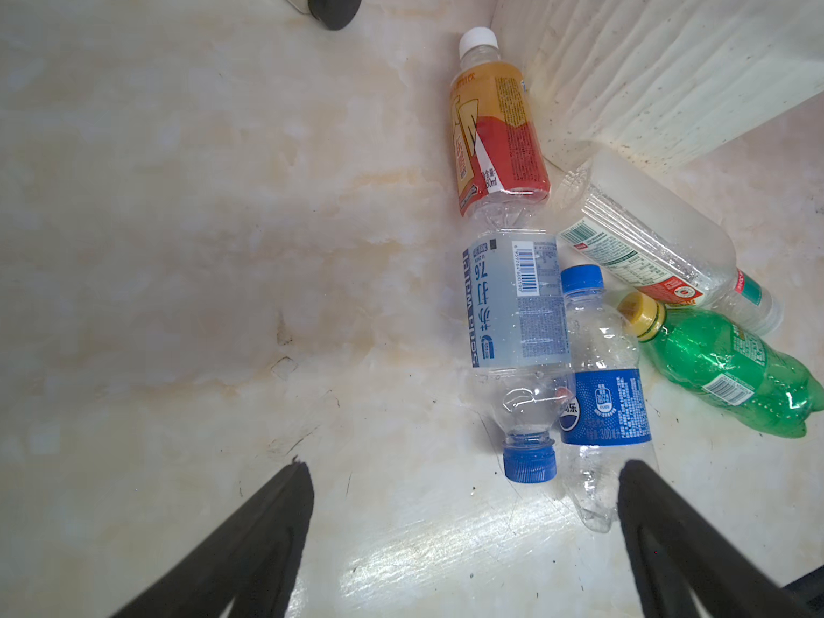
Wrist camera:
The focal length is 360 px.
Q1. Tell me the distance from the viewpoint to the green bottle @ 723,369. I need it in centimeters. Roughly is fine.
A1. 25

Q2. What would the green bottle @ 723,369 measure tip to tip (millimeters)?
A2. 149

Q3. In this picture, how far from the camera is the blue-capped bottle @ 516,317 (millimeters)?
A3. 209

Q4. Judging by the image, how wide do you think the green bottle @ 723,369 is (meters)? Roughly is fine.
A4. 0.05

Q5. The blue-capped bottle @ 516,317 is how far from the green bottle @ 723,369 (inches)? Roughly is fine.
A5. 6

